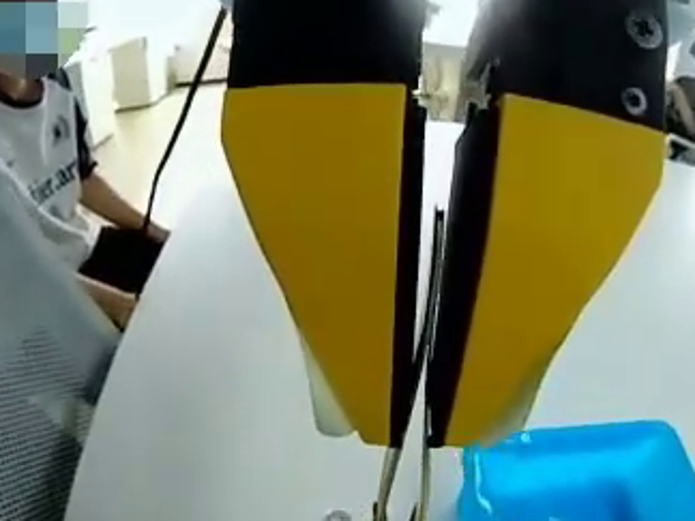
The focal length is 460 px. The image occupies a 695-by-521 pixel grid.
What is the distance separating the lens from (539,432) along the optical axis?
0.183 meters

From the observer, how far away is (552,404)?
10.23 inches

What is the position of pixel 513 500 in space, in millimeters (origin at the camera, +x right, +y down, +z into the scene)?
(86, 124, 200)

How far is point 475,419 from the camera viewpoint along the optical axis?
5.6 cm

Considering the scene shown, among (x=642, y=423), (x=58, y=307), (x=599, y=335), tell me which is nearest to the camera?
(x=642, y=423)

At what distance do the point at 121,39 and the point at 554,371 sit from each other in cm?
425.3

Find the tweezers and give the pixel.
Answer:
(387, 477)

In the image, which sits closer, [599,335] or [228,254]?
[599,335]

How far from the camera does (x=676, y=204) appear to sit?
0.561m

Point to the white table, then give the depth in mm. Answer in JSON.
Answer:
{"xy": [204, 455], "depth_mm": 230}

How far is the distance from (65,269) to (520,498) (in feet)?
1.074

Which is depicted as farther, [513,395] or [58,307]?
[58,307]

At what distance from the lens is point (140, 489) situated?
20.9 cm

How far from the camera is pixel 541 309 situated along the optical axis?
0.165 feet

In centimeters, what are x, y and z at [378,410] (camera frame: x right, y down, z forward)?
(0.4, 2.0, 5.7)

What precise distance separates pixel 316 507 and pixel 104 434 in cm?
14.2

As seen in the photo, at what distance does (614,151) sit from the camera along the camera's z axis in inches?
1.73

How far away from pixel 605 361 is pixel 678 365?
0.074 m

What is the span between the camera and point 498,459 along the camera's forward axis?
183 mm
